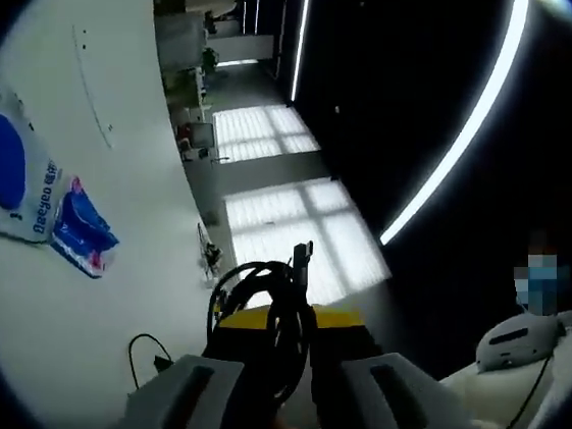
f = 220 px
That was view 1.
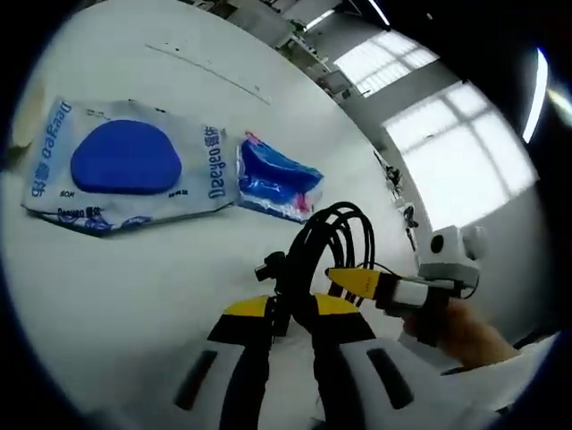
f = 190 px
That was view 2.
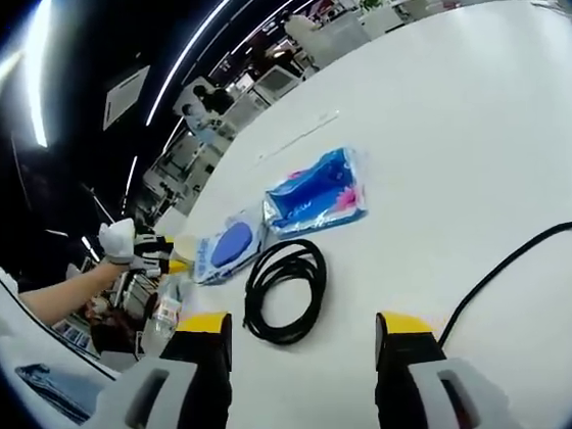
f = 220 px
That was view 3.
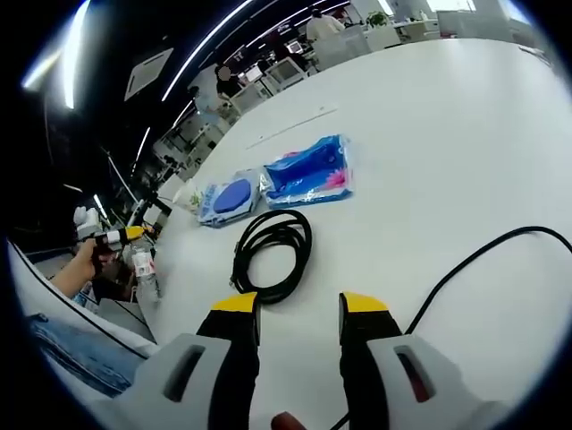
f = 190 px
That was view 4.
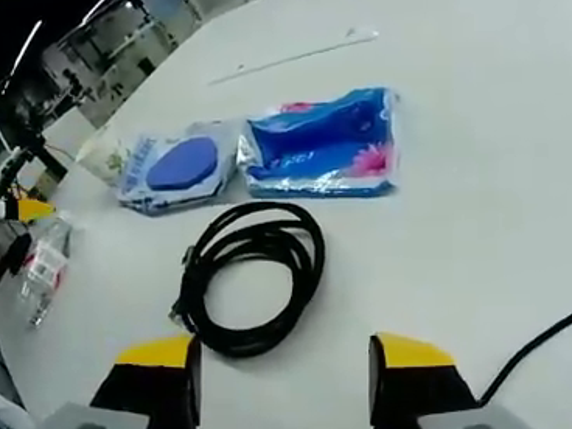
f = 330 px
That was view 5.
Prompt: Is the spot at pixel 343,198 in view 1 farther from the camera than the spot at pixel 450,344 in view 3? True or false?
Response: true

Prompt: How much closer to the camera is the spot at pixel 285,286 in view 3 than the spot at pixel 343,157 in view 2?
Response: 0.32 m

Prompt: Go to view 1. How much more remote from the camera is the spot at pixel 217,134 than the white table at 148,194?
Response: about 3.05 m

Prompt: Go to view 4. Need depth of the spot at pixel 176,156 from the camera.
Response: about 4.42 m

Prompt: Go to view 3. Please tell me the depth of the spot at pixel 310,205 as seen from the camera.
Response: about 0.27 m

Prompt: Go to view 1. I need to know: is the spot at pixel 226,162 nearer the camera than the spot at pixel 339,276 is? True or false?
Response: false

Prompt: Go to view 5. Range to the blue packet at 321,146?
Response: about 0.26 m

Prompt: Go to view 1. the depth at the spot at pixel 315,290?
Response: about 2.32 m

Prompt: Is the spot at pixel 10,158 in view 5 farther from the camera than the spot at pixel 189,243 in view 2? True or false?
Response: true

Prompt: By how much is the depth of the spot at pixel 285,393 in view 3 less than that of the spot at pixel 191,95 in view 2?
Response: 0.05 m

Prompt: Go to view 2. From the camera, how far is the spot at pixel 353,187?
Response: about 0.50 m

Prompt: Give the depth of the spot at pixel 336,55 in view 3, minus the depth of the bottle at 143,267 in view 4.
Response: 0.93 m

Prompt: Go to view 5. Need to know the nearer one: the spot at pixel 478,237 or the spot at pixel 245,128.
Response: the spot at pixel 478,237

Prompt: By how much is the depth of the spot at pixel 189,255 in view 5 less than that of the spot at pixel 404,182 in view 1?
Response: 2.02 m

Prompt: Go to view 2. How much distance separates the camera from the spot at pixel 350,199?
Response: about 0.44 m

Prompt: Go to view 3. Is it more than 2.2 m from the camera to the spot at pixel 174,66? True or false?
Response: true

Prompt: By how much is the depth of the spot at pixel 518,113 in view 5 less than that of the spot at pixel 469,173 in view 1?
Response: 1.26 m

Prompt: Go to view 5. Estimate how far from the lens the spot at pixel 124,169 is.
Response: about 0.40 m

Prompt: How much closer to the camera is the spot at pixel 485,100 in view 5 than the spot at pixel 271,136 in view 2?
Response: 0.08 m

